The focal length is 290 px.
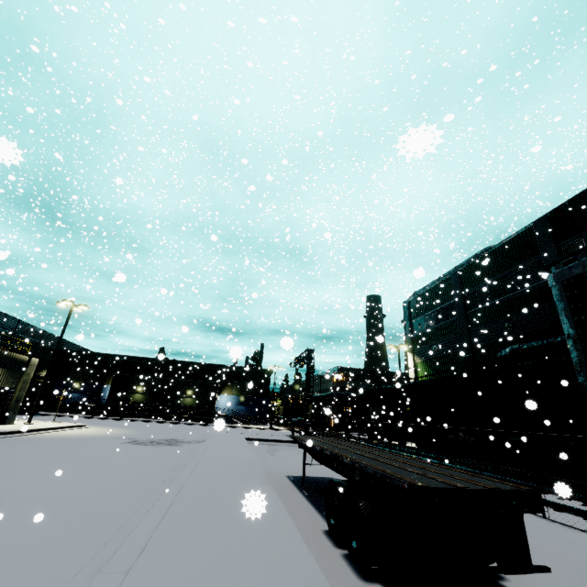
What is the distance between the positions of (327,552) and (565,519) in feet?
21.9

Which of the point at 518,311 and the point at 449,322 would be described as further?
the point at 449,322

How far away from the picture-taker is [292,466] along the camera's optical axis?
50.5 feet

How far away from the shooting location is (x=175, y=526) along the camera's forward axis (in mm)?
5273

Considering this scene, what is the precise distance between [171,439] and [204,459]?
449 inches

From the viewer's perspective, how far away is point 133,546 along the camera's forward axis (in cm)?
433

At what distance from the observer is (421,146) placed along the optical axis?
977mm

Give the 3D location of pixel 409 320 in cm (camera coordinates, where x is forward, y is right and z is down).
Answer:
(3247, 1284, 299)

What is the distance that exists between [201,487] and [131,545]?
3.95 meters

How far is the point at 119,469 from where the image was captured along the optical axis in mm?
10828

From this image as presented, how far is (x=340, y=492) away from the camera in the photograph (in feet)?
21.1

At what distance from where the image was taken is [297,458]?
1856 cm

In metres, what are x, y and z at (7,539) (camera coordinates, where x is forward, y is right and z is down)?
(4.92, -4.79, 4.13)

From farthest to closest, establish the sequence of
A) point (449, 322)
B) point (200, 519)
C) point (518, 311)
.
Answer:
point (449, 322) → point (518, 311) → point (200, 519)

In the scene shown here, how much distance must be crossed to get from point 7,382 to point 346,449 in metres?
25.8

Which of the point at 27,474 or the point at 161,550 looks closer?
the point at 161,550

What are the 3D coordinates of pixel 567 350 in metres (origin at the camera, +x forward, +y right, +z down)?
(12.31, 11.49, 2.40)

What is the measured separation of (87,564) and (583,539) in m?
9.85

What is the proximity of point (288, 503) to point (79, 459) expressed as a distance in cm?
935

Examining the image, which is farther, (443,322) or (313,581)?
(443,322)

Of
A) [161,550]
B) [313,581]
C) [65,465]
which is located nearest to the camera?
[313,581]

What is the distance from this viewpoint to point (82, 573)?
394 cm

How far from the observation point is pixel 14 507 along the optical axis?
20.8 ft
